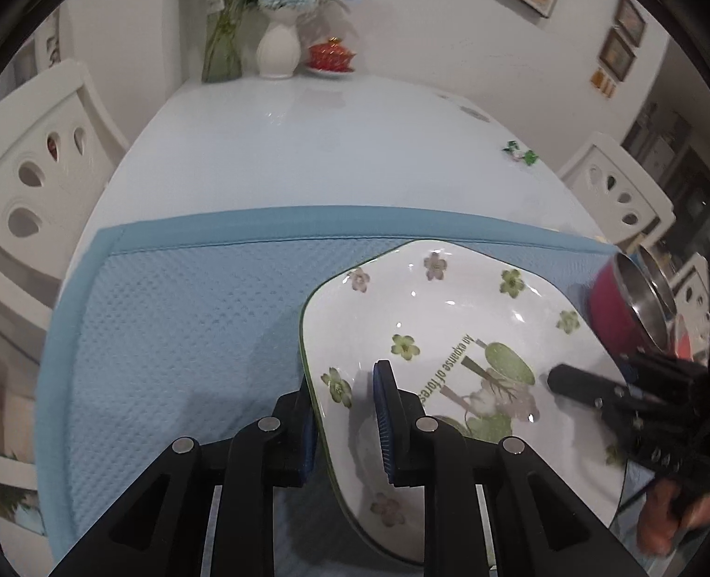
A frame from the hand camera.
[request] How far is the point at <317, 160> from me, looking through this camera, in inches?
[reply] That's 10.9 in.
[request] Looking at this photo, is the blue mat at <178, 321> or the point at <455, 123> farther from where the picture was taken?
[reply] The point at <455, 123> is more distant.
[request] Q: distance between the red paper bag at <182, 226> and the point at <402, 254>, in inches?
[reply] I can't see the red paper bag here.
